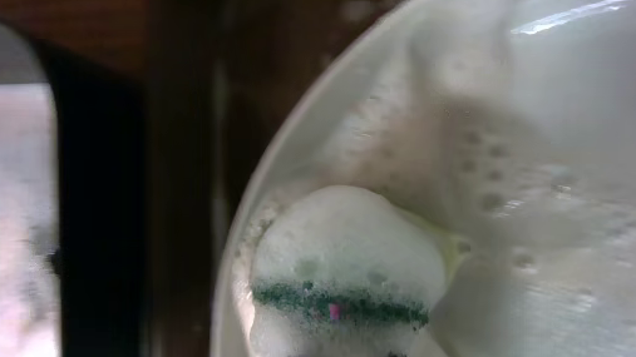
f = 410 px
[request] In the actual world, point (x=409, y=269) is how far from point (x=148, y=62) in inches? A rough figure will do.
[reply] 3 inches
[request] In the actual world, point (x=213, y=167) is how far from point (x=415, y=281) in inches? A rough figure will do.
[reply] 3 inches
[request] In the actual world, point (x=245, y=56) is how far from point (x=376, y=234) in inches? A rough figure will do.
[reply] 3 inches
